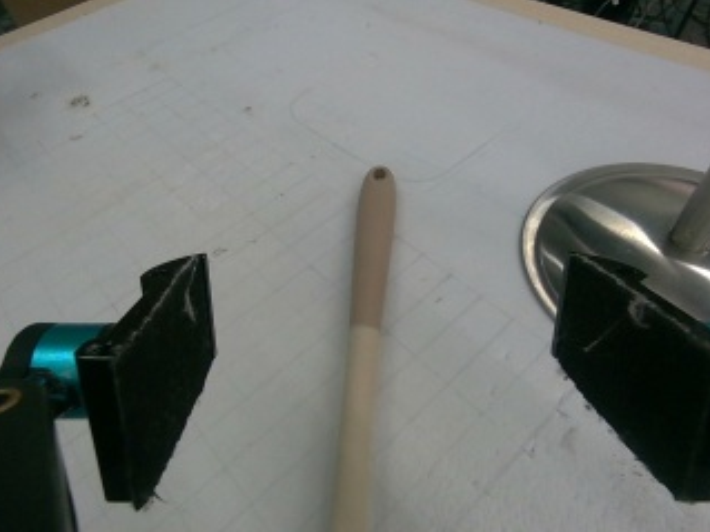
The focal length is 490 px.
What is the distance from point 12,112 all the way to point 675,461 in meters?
0.503

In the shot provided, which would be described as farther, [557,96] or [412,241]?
[557,96]

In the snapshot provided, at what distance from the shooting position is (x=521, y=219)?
27.7cm

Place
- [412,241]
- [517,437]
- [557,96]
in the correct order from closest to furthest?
[517,437] < [412,241] < [557,96]

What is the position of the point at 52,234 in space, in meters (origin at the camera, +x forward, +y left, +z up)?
(0.300, 0.194, 0.020)

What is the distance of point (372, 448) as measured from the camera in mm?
204

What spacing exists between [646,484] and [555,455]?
3.3cm

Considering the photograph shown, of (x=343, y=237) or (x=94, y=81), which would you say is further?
(x=94, y=81)

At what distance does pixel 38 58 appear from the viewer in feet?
1.522

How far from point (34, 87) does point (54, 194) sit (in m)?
0.172

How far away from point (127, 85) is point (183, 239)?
0.211 meters

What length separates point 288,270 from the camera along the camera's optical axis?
26.6cm

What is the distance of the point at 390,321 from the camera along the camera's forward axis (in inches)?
9.50

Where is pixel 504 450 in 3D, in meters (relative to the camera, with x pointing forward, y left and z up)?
(0.199, -0.060, -0.075)

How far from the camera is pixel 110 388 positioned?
2.53 inches

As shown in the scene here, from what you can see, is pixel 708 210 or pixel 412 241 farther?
pixel 412 241

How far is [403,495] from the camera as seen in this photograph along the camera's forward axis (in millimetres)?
190

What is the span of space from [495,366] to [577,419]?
3.9cm

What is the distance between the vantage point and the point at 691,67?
357 mm

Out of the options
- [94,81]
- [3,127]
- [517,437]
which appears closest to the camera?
[517,437]

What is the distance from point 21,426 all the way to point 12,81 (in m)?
0.514

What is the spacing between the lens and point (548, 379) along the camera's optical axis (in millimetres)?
216

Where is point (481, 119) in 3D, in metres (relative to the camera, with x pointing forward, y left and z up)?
(0.338, -0.087, 0.102)
